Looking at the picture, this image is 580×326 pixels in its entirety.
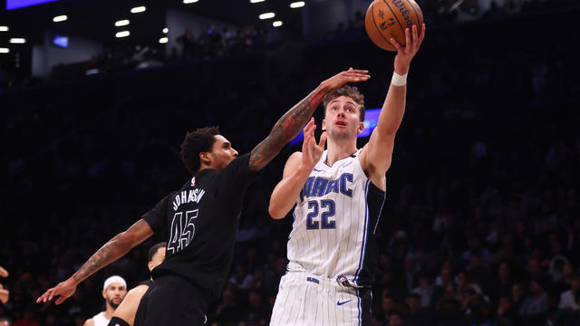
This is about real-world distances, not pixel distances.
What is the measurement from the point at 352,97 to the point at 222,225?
1187 mm

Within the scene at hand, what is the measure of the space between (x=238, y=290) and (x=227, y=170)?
764cm

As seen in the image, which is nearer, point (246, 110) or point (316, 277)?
point (316, 277)

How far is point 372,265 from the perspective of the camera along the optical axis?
400cm

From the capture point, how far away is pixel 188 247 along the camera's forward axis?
396cm

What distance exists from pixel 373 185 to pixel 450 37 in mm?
15572

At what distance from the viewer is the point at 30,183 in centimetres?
1964

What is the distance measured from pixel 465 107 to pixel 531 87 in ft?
5.30

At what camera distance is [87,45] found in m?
28.2

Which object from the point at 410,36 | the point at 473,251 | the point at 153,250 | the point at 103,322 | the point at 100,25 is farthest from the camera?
the point at 100,25

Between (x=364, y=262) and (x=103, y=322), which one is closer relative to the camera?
(x=364, y=262)

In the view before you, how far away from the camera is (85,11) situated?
13570 millimetres

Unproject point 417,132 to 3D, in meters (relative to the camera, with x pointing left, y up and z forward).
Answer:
(-2.77, 0.66, 14.64)

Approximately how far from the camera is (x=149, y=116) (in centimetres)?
2144

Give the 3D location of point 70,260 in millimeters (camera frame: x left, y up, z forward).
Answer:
(4773, -2116, 14633)

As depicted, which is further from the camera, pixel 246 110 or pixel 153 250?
pixel 246 110

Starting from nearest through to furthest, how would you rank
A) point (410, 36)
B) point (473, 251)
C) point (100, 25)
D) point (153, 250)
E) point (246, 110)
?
point (410, 36), point (153, 250), point (473, 251), point (246, 110), point (100, 25)

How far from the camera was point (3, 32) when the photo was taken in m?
20.0

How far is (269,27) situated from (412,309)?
15140 millimetres

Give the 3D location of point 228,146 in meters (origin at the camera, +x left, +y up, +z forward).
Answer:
(0.40, 0.11, 4.38)

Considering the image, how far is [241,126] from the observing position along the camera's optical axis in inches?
714

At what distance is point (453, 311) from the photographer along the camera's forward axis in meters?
8.43

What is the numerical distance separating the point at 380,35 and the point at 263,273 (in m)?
7.81
